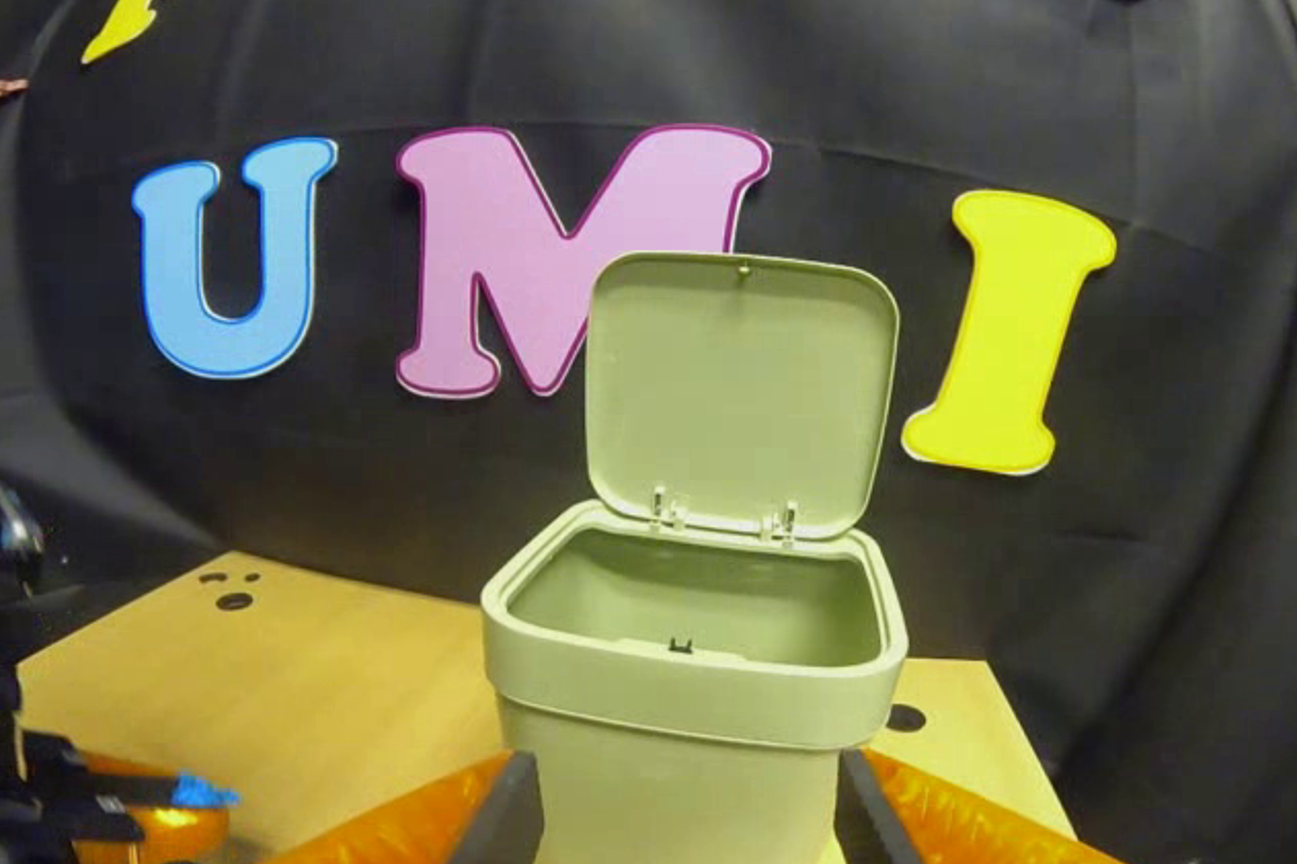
Please report the distance between the lens and the pale green garbage bin at (694,727).
1: 26 cm 2: 47 cm
=> 1
Does the lid at (739,337) have a width larger than 9 cm?
1: No 2: Yes
=> 2
What's the depth of the lid at (739,337) in this frame?
1: 11 cm 2: 39 cm 3: 20 cm 4: 5 cm
=> 2
How far is the pale green garbage bin at (694,727) from the lid at (739,337)?
1: 11 cm 2: 17 cm 3: 7 cm 4: 26 cm
=> 4
